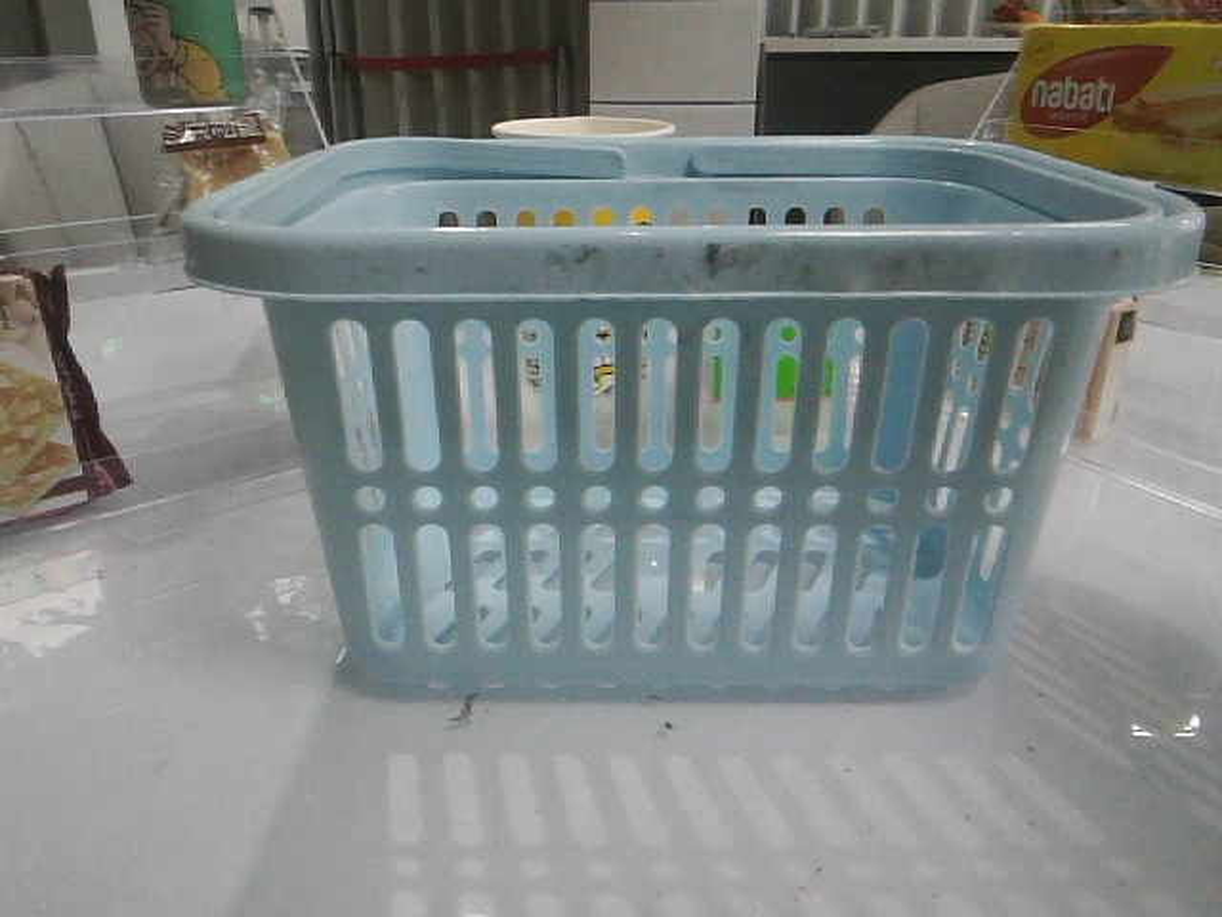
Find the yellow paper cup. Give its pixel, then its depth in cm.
(526, 128), 66.5 cm
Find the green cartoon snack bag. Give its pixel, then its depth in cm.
(186, 52), 58.9 cm
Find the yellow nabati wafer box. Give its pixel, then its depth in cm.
(1142, 100), 58.1 cm
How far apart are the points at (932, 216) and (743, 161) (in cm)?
9.4
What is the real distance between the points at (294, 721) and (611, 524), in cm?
14.4
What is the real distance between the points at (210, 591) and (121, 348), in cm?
42.1
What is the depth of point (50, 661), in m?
0.381
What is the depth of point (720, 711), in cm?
35.5
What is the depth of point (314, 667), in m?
0.380
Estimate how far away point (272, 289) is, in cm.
26.4
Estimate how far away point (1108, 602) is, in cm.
41.7
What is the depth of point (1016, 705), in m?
0.354
